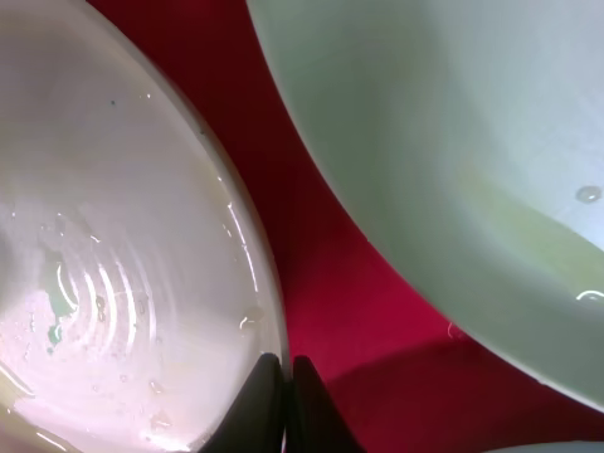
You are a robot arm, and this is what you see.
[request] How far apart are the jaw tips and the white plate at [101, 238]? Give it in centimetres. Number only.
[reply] 6.6
